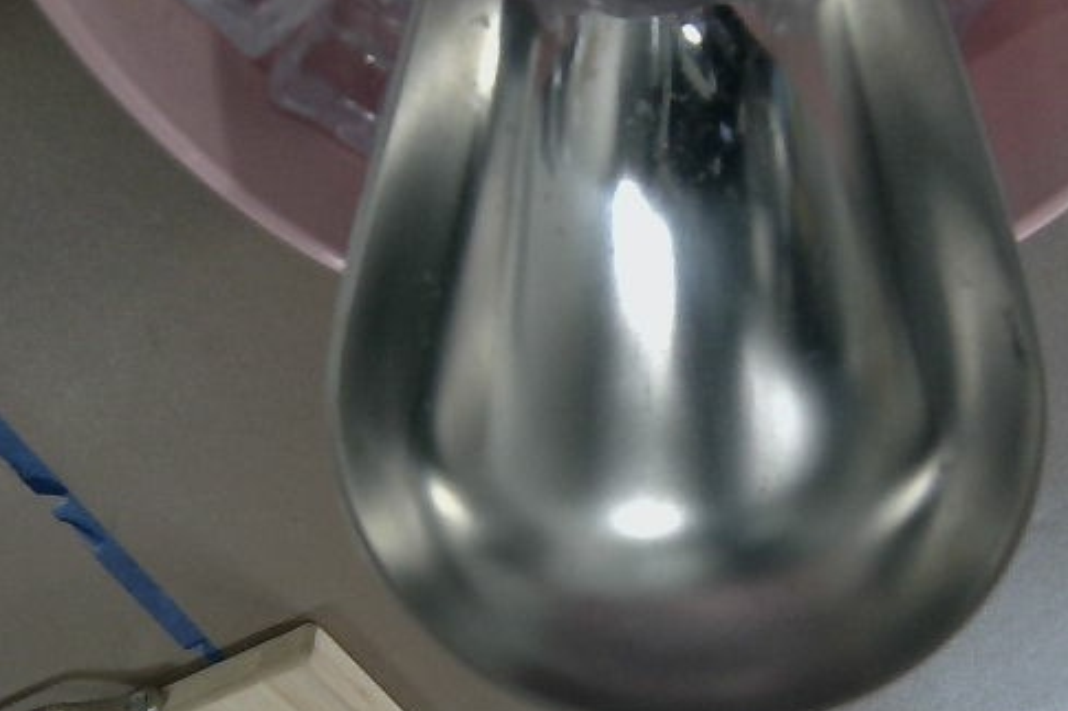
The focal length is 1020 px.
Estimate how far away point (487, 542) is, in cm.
10.5
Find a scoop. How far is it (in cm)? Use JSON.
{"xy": [685, 384], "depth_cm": 9.8}
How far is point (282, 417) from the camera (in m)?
0.298
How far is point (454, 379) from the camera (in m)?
0.105
